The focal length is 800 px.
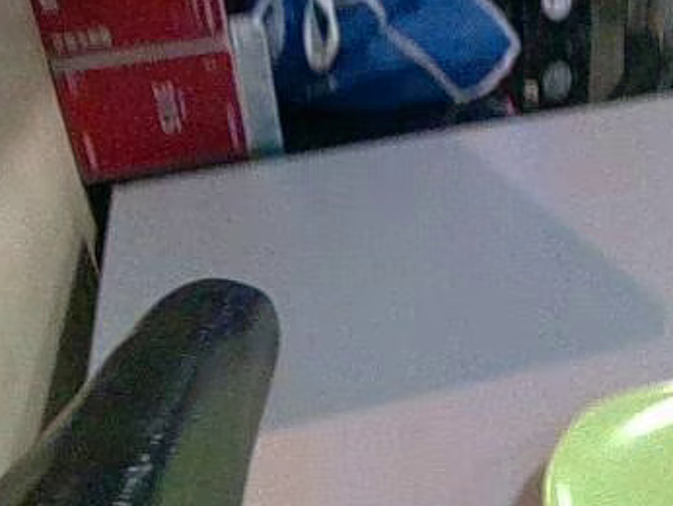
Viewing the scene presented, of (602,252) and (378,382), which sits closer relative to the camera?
(378,382)

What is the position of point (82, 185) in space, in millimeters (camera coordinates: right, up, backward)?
(-217, 58, -713)

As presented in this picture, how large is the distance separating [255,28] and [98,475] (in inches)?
27.29

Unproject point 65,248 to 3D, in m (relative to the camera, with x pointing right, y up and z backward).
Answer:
(-0.194, 0.004, -0.597)

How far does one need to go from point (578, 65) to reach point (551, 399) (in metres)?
0.799

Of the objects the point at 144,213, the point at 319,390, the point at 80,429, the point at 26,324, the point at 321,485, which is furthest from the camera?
the point at 144,213

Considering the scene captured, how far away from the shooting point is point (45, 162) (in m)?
0.593

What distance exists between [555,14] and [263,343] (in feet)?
3.297

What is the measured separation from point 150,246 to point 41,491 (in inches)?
19.58

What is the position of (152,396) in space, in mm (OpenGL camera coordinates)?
(-16, -13, -73)

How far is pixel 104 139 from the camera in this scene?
0.704 metres

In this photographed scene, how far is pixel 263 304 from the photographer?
100 millimetres

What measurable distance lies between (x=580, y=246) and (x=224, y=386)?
0.412m

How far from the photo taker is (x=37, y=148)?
583 millimetres

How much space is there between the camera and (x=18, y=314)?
443 millimetres

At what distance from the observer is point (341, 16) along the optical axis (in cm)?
76.2

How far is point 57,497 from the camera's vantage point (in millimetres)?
64

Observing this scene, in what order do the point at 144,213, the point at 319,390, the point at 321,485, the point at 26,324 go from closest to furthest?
the point at 321,485 < the point at 319,390 < the point at 26,324 < the point at 144,213

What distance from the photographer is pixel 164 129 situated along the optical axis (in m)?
0.713

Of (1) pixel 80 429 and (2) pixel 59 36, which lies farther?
(2) pixel 59 36

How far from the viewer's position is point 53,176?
0.612 metres

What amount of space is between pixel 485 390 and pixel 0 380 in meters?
0.226

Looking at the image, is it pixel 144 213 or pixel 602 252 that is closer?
pixel 602 252
